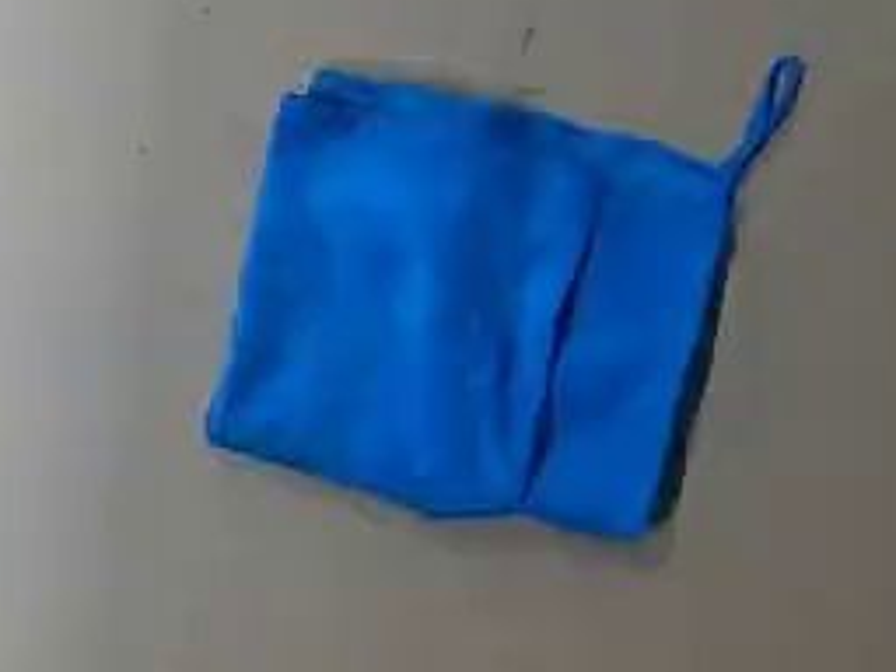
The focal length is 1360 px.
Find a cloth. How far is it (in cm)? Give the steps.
Pixel: (481, 285)
Edge pixels: (255, 204), (716, 310)
Size in pixels = sqrt((716 - 255)^2 + (310 - 204)^2) = 473 px
Real size ≈ 17.1 cm
Depth = focal length * real size / size in pixels = 1360 * 17.1 / 473 = 49.2 cm
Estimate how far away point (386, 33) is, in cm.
49.3
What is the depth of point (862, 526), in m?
0.51
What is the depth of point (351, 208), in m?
0.49
